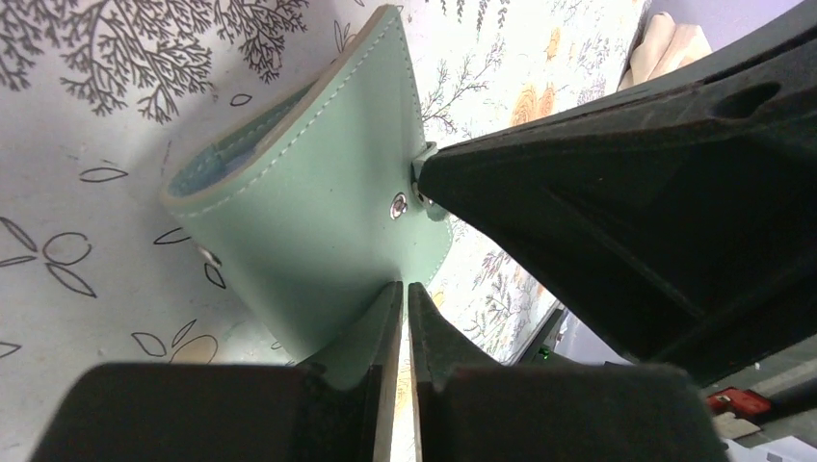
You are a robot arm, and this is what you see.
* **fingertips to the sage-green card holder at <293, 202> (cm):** 6
